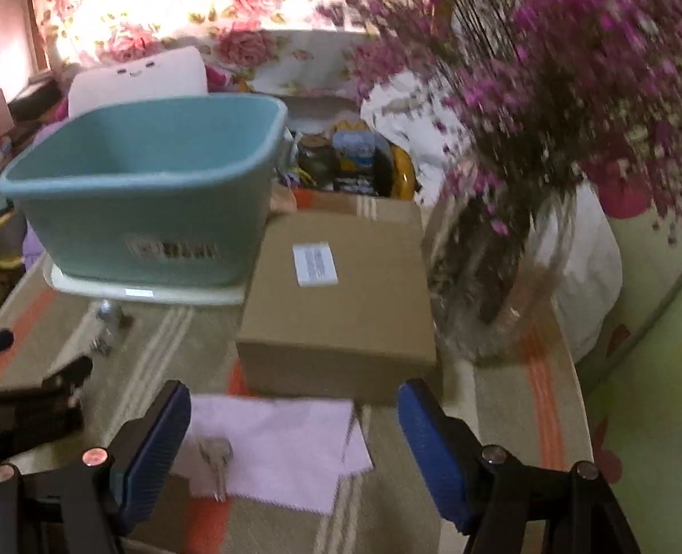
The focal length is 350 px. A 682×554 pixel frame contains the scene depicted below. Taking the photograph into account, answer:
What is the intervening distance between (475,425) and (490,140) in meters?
0.236

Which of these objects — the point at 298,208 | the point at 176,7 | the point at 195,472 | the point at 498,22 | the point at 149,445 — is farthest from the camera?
the point at 176,7

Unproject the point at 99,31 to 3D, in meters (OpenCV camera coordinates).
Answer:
(-0.766, -0.849, 0.750)

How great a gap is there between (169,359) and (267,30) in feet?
3.225

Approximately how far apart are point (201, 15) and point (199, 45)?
0.105 m

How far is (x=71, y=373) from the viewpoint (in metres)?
0.172

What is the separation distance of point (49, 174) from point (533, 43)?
1.718ft

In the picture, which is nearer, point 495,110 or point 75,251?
point 495,110

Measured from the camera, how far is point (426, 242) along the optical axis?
0.323 metres

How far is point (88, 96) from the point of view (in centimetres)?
59.5

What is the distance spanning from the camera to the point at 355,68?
0.935m

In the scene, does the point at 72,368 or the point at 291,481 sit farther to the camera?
the point at 291,481

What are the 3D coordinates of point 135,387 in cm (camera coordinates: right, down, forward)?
(-18.9, 10.3, 27.4)

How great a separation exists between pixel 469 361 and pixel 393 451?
0.416ft

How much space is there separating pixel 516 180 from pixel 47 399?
0.321m

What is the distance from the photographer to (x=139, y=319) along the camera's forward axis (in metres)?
0.331

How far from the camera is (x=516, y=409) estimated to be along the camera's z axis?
0.297 meters

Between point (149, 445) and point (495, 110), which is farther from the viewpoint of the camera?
point (495, 110)

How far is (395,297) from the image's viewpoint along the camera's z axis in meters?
0.263

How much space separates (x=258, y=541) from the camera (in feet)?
0.656

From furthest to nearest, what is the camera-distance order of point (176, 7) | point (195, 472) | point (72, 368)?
point (176, 7)
point (195, 472)
point (72, 368)

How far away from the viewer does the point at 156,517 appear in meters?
0.197

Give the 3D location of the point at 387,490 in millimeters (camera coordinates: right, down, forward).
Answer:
(42, 167, 239)
